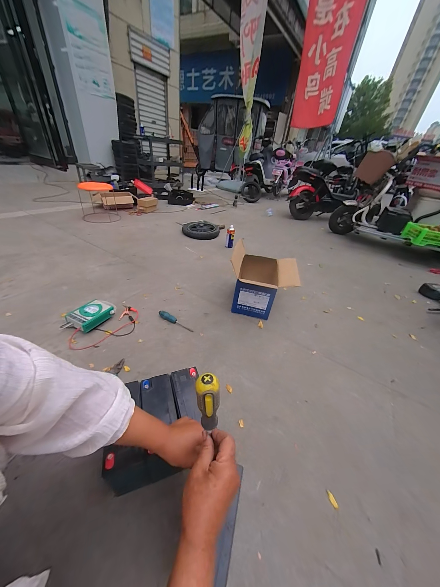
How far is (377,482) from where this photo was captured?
1.832ft

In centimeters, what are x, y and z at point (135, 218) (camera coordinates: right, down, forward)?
(-91.9, -81.9, 224.5)

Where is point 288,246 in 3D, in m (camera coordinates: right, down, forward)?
(0.627, -0.431, 1.884)

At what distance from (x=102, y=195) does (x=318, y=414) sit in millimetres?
2748

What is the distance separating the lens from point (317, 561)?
1.463 feet

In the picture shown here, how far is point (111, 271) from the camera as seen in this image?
4.194ft

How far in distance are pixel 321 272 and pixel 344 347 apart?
0.829 metres

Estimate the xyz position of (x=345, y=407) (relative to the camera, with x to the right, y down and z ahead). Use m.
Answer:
(0.437, 0.396, 0.717)

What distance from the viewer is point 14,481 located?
0.481 m

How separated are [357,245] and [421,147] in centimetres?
97.3

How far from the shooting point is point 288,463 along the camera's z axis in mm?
569

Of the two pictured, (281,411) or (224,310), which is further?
(224,310)

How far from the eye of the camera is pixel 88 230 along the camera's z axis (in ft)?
5.717

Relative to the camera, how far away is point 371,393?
0.773 metres

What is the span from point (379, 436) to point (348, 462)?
6.07 inches

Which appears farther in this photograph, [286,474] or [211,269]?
[211,269]

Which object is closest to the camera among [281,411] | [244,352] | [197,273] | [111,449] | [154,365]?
[111,449]

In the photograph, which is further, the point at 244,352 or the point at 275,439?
the point at 244,352

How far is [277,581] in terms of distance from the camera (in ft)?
1.366

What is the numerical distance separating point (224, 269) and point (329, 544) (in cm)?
123.1

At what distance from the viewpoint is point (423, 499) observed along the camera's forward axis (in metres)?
0.542

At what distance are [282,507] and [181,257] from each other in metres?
1.336

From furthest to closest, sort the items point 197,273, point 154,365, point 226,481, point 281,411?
point 197,273 → point 154,365 → point 281,411 → point 226,481
